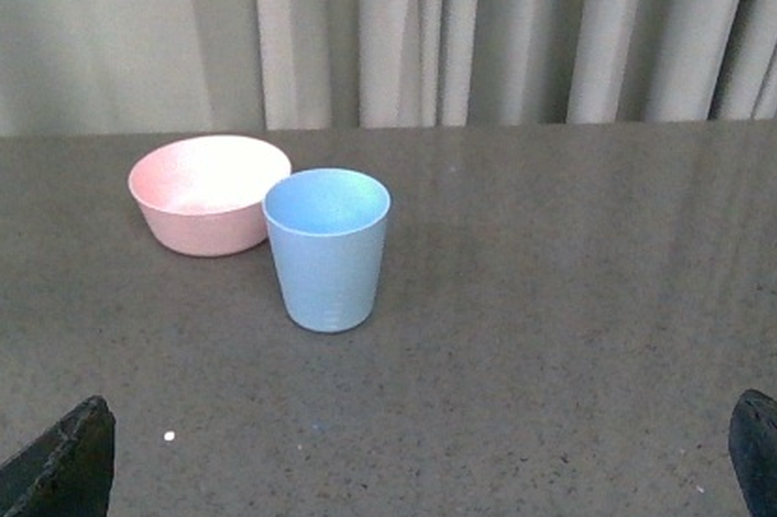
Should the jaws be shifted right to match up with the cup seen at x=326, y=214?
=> nope
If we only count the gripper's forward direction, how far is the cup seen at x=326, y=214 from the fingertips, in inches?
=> Still 14.1 in.
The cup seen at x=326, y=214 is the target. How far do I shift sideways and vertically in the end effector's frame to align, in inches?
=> The gripper should go 1.2 in left and 6.2 in down.
